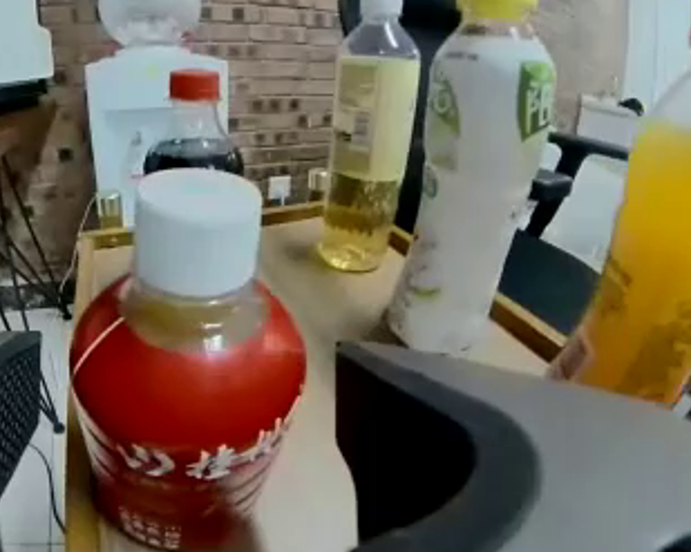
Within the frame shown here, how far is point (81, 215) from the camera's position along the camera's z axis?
0.859 metres

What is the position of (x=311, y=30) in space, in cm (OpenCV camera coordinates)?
(-5.2, -84.1, 99.7)

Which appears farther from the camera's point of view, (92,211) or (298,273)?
(92,211)

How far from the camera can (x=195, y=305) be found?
7.1 cm

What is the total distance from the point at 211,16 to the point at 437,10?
0.656 m

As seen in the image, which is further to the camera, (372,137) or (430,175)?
(372,137)

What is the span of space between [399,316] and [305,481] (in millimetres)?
117

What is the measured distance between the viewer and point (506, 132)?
0.160m

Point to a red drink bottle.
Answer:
[182,376]

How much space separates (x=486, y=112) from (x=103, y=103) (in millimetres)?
675

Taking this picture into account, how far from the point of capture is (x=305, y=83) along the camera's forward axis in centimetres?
109.2

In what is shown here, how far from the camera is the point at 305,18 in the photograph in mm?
961

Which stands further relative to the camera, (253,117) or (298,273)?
(253,117)

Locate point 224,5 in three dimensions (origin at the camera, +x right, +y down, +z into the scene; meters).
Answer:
(-0.305, -0.824, 0.774)

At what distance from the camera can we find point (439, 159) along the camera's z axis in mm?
183

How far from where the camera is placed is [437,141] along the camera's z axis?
0.589 ft

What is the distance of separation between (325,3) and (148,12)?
72.8 cm

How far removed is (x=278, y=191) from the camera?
4.118ft
